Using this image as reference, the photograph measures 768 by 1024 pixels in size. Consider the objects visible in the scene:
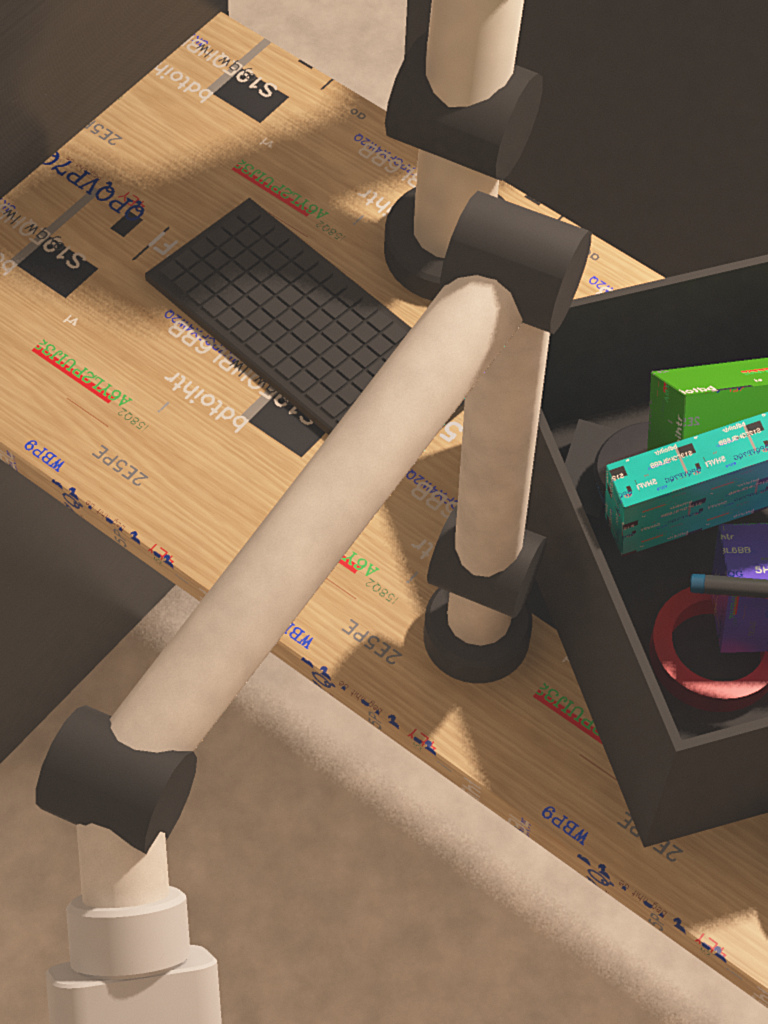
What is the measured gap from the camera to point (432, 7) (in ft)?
5.511

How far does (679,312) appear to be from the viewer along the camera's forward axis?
174.3 centimetres

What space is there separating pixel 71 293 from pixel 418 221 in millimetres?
320

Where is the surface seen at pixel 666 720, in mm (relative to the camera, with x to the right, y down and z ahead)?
(201, 148, 1492)

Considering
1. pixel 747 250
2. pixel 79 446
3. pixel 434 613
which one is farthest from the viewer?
pixel 747 250

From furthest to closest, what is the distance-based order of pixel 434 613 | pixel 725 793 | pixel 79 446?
1. pixel 79 446
2. pixel 434 613
3. pixel 725 793

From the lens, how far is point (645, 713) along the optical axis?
1.531m

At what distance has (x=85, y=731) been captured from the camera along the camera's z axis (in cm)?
122.0

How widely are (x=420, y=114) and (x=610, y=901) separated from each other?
1.208 meters

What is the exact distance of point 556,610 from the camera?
67.29 inches

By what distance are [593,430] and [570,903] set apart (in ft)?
3.215

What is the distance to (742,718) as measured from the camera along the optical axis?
1682 millimetres

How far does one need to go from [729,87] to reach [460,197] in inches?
20.95

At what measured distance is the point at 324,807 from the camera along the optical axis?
8.702ft

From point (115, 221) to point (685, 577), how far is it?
0.626 meters

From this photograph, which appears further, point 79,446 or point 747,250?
point 747,250

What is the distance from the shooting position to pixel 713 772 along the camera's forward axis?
1535mm

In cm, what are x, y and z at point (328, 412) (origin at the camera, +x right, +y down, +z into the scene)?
(-4.8, -8.6, 181.5)

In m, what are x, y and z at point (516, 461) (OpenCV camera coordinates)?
(0.091, -0.035, 1.436)

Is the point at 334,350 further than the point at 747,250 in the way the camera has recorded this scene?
No

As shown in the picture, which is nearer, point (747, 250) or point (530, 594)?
point (530, 594)

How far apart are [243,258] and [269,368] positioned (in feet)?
0.406

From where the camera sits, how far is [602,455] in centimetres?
173.1
